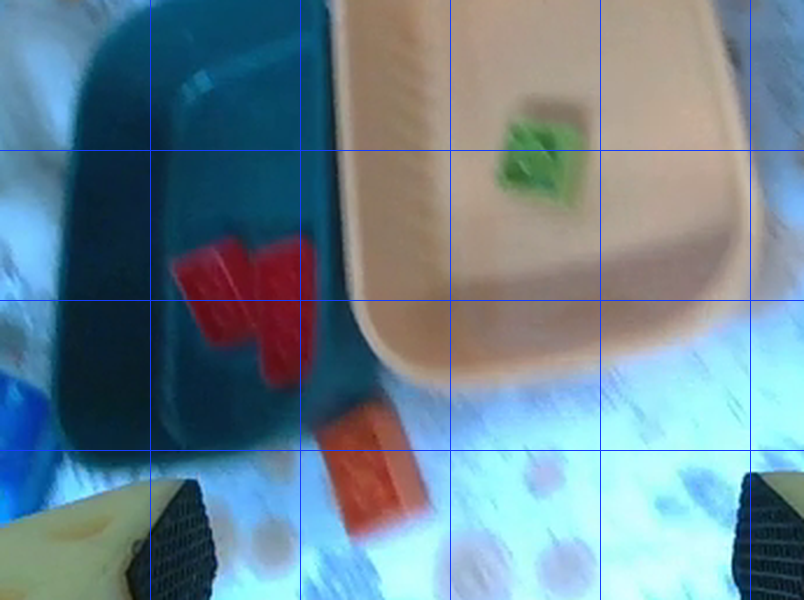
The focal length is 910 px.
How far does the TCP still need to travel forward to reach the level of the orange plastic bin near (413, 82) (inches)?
14.0
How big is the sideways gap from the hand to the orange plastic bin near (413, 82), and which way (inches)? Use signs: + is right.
-0.9
